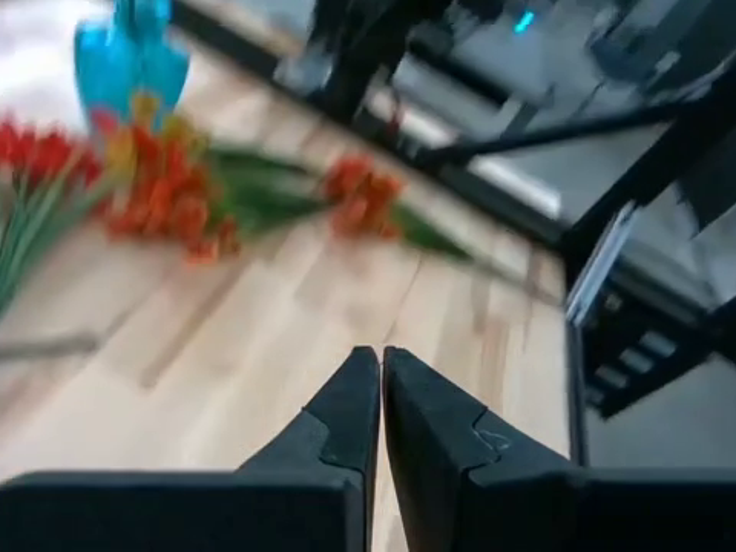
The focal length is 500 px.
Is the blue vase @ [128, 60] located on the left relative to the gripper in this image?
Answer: Yes
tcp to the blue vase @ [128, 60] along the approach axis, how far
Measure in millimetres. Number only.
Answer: 322
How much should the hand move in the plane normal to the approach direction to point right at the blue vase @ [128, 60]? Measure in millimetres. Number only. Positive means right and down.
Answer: -173, -85
